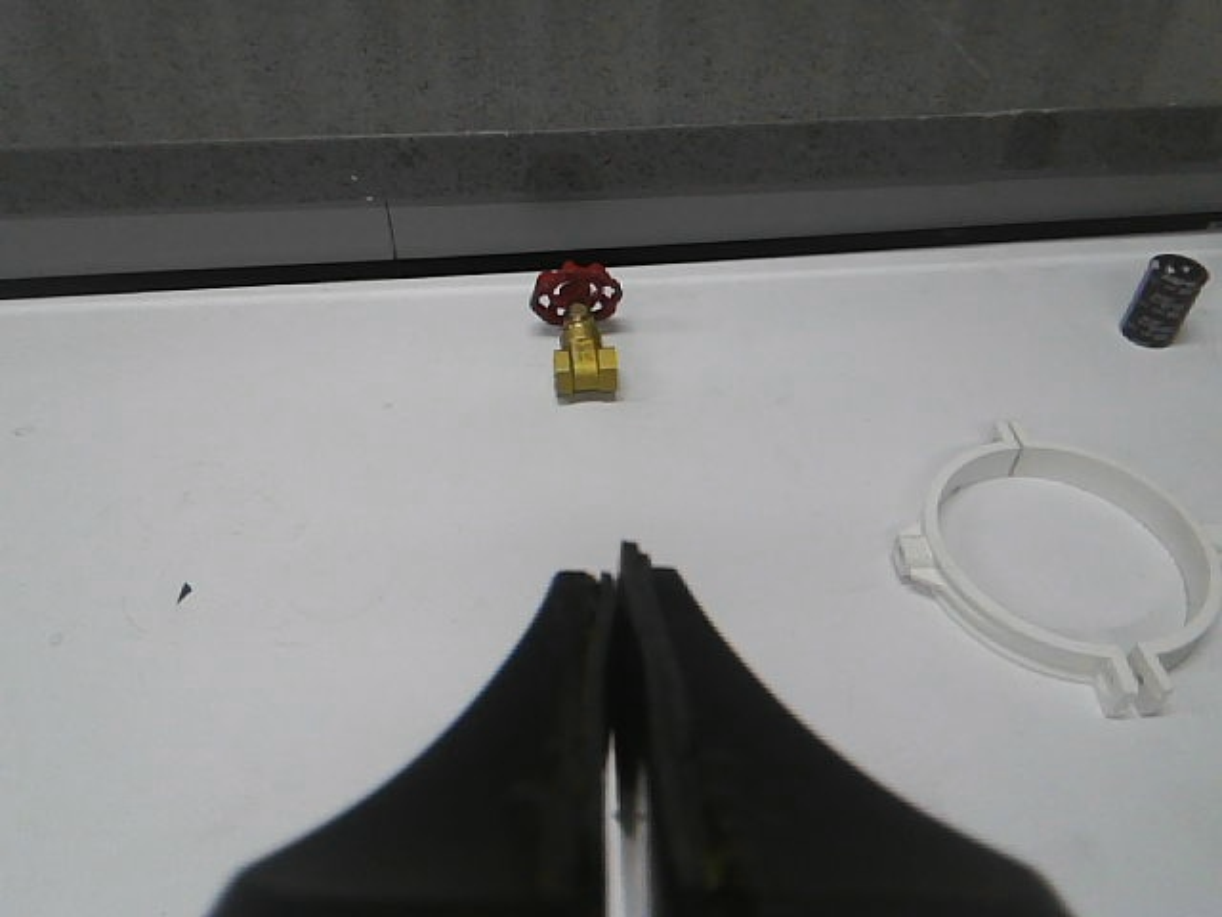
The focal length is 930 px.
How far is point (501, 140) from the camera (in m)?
0.53
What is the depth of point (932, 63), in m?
0.58
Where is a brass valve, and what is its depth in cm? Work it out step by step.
Location: (575, 297)
Edge pixels: (576, 266), (576, 394)
Size in the image = 394 - 266 = 128 px
Real size ~ 7.4 cm
Depth = focal length * real size / size in the image = 930 * 7.4 / 128 = 53.8 cm
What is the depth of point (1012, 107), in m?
0.54
